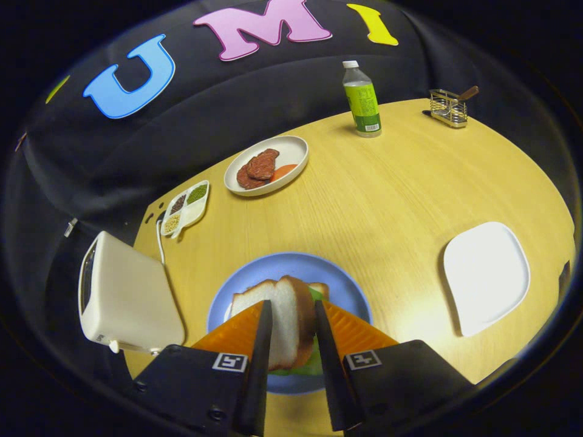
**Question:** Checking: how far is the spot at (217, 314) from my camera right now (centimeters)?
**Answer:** Roughly 21.7 centimeters from the viewpoint.

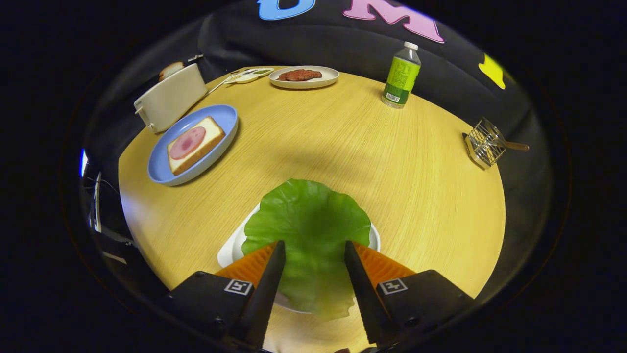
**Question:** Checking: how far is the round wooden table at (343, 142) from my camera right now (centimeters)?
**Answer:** Roughly 24.4 centimeters from the viewpoint.

